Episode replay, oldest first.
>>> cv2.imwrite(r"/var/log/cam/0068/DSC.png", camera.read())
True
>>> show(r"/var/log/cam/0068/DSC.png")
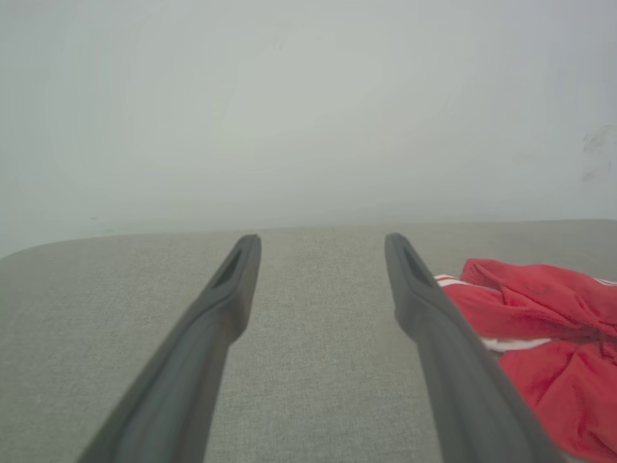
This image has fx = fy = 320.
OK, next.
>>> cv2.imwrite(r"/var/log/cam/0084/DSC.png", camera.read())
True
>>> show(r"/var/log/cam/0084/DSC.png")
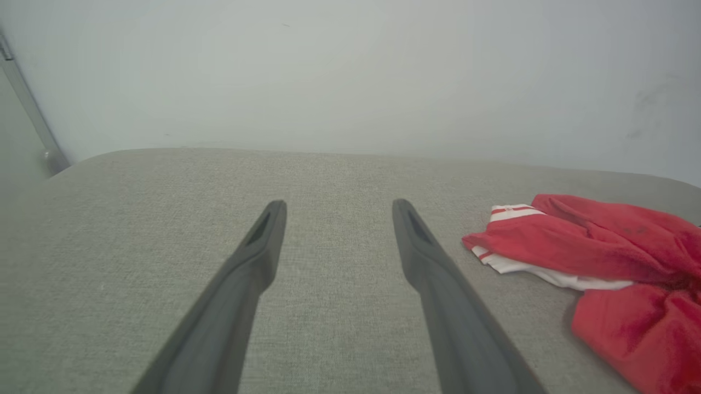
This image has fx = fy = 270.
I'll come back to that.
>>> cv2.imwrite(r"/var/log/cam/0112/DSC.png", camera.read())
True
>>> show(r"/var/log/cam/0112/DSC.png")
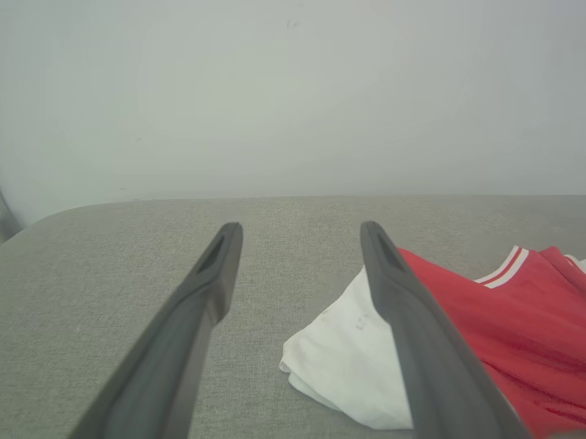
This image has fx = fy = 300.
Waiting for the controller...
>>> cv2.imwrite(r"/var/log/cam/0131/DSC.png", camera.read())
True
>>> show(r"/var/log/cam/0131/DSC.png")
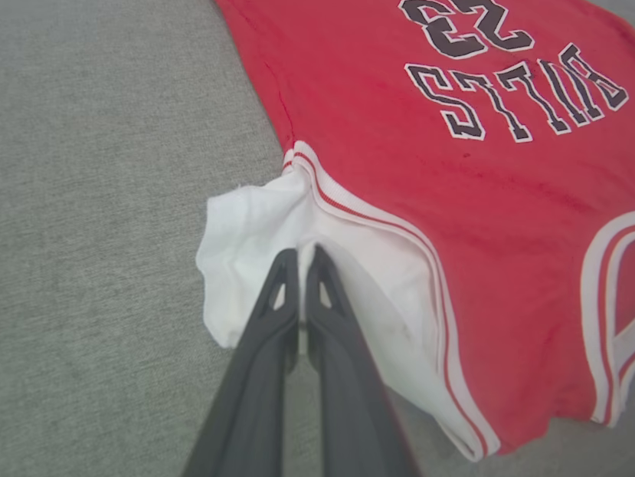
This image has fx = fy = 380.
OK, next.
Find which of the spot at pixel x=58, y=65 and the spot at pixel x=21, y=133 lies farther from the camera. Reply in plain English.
It would be the spot at pixel x=58, y=65.
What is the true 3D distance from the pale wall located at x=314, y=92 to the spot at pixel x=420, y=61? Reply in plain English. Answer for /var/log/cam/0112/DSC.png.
My estimate is 8.3 inches.
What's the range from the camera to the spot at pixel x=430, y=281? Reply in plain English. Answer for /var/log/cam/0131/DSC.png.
It's 6.7 inches away.
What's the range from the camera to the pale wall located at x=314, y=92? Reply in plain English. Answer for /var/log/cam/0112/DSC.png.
The pale wall located at x=314, y=92 sits about 22.5 inches away.
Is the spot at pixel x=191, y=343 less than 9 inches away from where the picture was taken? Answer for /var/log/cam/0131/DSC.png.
Yes
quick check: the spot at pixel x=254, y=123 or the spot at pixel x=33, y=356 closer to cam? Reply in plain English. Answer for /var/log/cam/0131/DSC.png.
The spot at pixel x=33, y=356 is the nearer one.
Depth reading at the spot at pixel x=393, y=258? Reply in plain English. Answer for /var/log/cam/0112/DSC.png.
Roughly 3.3 inches.
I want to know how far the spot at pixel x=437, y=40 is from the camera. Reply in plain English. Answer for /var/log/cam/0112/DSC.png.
Close to 20.7 inches.
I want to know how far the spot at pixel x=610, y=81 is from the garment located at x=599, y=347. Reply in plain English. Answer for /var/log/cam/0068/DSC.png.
Somewhere around 27.2 inches.
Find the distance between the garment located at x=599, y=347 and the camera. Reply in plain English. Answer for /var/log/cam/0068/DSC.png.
8.7 inches.
